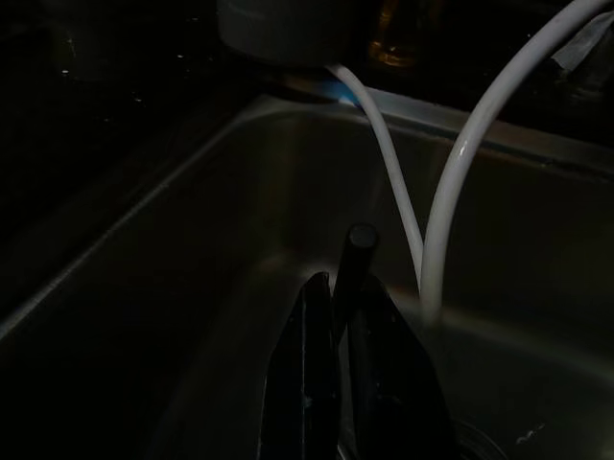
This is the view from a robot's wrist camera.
- depth check: the spot at column 366, row 245 vs the spot at column 61, row 325, which is farther
Options: the spot at column 366, row 245 | the spot at column 61, row 325
- the spot at column 61, row 325
- What is the true 3D distance from the spot at column 339, row 47 to the black chopstick near column 351, row 264?
Options: 0.085 m | 0.269 m | 0.151 m | 0.047 m
- 0.269 m
- What's farther from the viewpoint: the spot at column 20, row 101 or the black chopstick near column 351, row 264?
Options: the spot at column 20, row 101 | the black chopstick near column 351, row 264
- the spot at column 20, row 101
- Estimate the distance between the camera and the spot at column 167, row 401.
Options: 0.476 m | 0.761 m | 0.297 m
- 0.297 m
- At what distance from the camera does the spot at column 281, row 33 appear?
Options: 0.192 m | 0.592 m | 0.279 m | 0.407 m
- 0.279 m
- So how far away from us is the spot at column 229, row 278 in this picture?
Options: 0.348 m | 0.228 m | 0.097 m | 0.149 m
- 0.348 m
